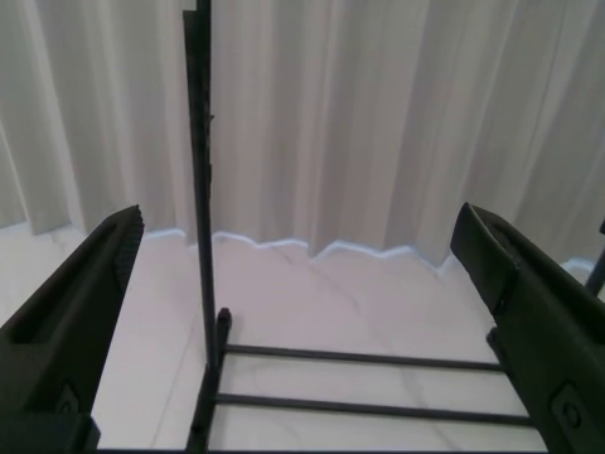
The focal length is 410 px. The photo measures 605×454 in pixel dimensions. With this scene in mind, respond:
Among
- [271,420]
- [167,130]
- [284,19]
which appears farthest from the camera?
[167,130]

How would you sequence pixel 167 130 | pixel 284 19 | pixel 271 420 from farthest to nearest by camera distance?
pixel 167 130
pixel 284 19
pixel 271 420

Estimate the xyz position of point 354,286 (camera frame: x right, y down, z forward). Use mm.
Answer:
(158, 184, 1273)

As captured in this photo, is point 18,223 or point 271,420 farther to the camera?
point 18,223

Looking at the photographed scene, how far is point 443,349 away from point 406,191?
0.50 m

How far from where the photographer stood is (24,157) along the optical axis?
3.985 feet

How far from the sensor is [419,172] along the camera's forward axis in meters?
1.31

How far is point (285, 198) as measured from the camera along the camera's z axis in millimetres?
1357

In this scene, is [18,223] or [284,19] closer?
[284,19]

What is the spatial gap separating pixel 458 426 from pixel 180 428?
0.58 meters

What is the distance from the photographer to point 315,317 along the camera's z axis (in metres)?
1.14

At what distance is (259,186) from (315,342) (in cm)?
52.9

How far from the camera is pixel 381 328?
1130 millimetres

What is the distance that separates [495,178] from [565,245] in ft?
1.18

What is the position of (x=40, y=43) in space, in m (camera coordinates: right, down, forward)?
(-0.715, -0.503, 1.056)

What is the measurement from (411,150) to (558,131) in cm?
39.1

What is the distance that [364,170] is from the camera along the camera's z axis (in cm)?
131.6

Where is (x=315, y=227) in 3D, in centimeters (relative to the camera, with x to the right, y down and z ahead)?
(4.2, 0.3, 135.8)

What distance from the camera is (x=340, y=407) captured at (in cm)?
89.3

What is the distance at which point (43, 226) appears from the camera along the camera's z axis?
133.2cm

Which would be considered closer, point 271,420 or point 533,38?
point 271,420

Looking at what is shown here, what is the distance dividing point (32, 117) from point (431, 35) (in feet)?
3.86

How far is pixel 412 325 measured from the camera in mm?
1152
